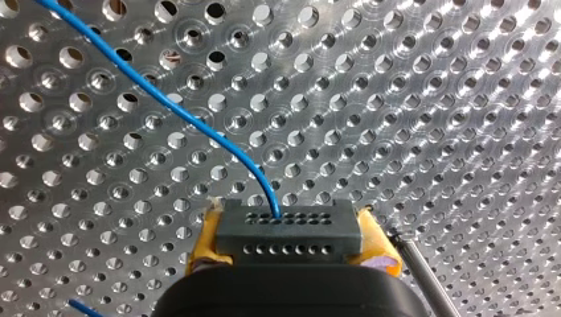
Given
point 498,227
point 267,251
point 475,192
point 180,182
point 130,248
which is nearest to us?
point 267,251

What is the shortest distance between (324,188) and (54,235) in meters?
0.15

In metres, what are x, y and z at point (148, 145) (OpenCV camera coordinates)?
(-0.065, -0.012, 0.194)

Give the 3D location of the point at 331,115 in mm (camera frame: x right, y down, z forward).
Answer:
(25, -28, 203)

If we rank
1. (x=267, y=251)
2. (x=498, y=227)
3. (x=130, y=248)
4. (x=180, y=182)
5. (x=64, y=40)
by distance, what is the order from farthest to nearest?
1. (x=498, y=227)
2. (x=130, y=248)
3. (x=180, y=182)
4. (x=64, y=40)
5. (x=267, y=251)

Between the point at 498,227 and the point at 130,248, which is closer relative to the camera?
the point at 130,248

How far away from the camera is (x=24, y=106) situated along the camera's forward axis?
174 mm

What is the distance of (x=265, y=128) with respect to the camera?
0.20 meters

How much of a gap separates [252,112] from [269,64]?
2.5cm

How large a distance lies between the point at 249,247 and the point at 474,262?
0.23 metres

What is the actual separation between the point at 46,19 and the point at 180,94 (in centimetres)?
5.8

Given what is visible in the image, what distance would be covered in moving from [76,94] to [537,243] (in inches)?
12.36

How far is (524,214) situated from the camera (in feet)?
0.89

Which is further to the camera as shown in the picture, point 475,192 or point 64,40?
point 475,192

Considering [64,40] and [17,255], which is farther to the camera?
[17,255]

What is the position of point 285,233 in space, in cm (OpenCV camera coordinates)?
(0.1, 1.8, 11.0)

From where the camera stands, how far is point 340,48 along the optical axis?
185mm

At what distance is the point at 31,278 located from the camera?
8.88 inches

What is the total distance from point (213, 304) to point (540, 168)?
248mm

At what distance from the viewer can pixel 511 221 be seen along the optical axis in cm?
27.3

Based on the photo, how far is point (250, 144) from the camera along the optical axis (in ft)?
0.67

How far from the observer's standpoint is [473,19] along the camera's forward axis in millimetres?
189

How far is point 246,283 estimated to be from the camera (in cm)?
7.9
